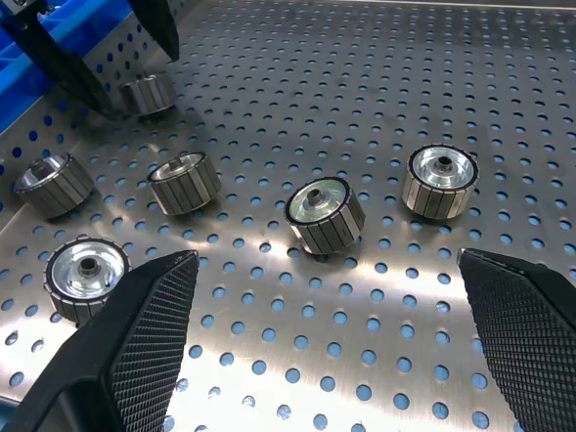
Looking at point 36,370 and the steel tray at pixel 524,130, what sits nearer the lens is point 36,370.
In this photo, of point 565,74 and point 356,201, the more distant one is point 565,74.
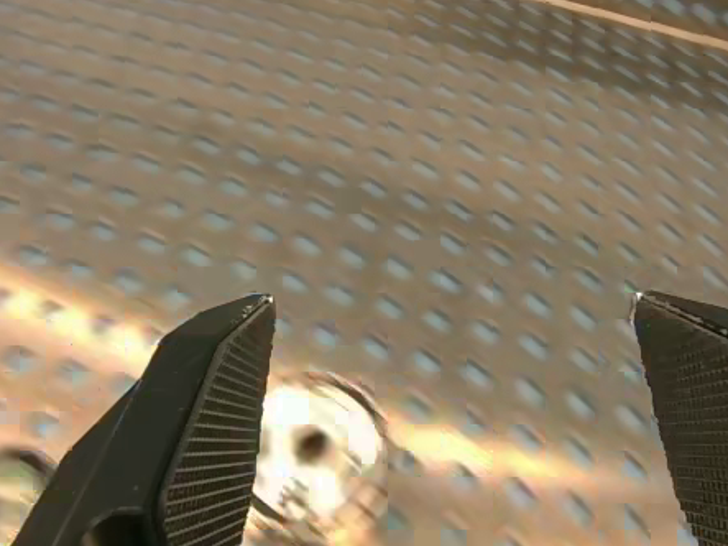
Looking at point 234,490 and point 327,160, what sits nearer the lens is point 234,490.
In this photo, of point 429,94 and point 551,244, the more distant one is point 429,94.
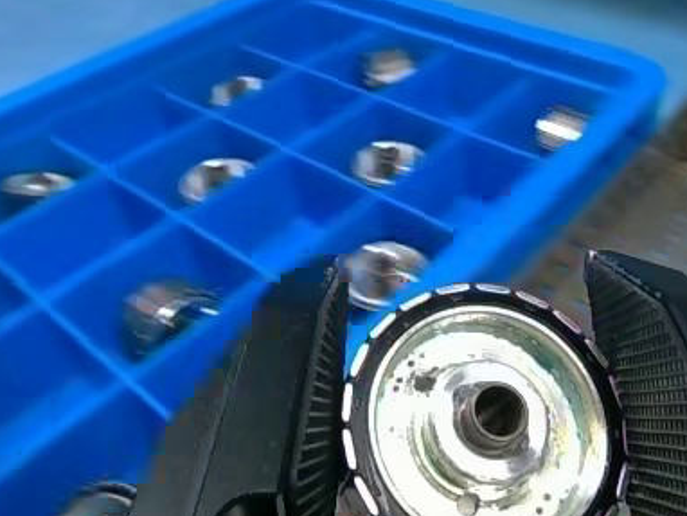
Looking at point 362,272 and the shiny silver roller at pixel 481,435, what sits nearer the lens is the shiny silver roller at pixel 481,435.
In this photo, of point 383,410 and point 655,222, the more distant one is point 655,222.
